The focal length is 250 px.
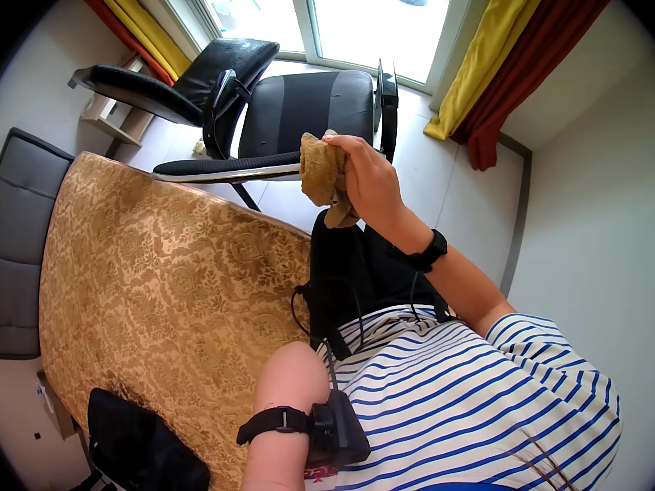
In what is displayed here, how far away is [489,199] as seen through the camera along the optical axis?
102.8 cm

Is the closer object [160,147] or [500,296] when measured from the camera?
[500,296]

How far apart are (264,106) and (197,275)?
1.947ft

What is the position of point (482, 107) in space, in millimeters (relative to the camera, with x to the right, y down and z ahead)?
(611, -572, 764)

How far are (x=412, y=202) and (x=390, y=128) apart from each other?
1.937ft

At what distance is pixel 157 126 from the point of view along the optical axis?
4.190 feet

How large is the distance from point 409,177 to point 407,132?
10.87 inches

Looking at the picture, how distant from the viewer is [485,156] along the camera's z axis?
99.9cm

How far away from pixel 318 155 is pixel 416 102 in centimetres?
123.5

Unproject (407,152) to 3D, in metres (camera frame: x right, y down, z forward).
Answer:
(0.390, -0.468, 1.144)

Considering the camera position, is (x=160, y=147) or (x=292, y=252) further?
(x=160, y=147)

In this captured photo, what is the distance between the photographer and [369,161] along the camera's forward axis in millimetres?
269

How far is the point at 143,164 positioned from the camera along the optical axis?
1.347m

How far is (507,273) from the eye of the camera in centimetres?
93.4

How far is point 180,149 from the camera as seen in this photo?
1.246m

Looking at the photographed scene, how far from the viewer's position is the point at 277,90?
2.498 feet

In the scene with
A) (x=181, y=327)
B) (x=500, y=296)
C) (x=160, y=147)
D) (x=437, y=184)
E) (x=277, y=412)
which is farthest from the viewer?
(x=160, y=147)

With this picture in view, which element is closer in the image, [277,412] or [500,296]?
[277,412]

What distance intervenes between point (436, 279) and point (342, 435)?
0.788 feet

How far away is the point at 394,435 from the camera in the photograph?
17.9 cm

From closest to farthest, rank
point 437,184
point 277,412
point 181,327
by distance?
point 277,412
point 181,327
point 437,184

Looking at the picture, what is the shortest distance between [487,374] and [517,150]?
1369 mm

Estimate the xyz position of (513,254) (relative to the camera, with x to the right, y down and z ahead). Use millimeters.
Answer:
(861, 26, 940)
